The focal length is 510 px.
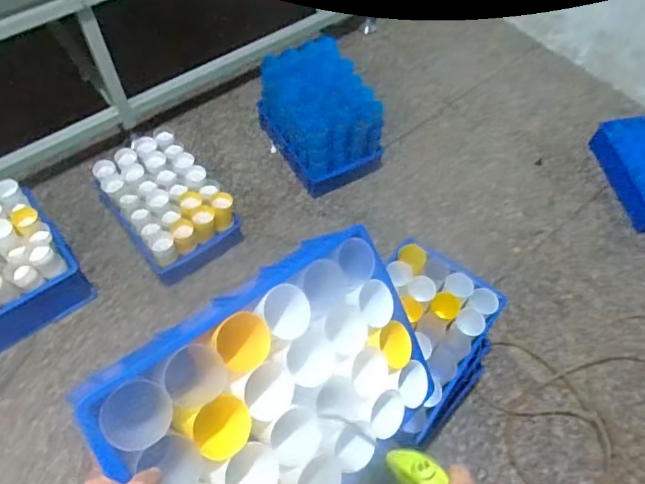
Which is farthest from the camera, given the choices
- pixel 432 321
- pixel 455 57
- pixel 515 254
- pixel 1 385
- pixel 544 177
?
pixel 455 57

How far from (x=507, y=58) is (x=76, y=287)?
1632mm

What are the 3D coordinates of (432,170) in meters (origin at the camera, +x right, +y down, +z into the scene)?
(0.392, -0.255, 1.832)

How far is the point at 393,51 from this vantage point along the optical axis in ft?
6.239

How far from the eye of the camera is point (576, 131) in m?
1.711

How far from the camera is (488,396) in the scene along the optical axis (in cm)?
127.2

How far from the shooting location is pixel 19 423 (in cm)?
119.6

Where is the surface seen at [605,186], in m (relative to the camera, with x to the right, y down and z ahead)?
(0.873, -0.172, 1.583)

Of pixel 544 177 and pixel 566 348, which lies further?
pixel 544 177

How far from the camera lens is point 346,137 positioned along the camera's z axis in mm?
1436

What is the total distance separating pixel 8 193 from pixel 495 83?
5.350 ft

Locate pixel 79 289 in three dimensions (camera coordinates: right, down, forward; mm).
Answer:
(-636, 125, 1344)

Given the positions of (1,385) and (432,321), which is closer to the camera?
(432,321)

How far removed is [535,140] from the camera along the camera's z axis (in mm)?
1701

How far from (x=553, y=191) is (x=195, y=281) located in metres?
1.158

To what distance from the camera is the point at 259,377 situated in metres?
0.594

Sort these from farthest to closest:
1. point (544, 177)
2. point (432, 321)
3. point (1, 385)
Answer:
point (544, 177), point (1, 385), point (432, 321)

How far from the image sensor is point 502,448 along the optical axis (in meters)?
1.238

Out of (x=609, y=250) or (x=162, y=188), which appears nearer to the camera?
(x=162, y=188)

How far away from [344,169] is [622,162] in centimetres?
83.8

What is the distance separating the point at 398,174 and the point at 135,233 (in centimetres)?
92.4

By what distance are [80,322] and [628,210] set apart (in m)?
1.618

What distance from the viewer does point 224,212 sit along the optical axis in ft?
4.536
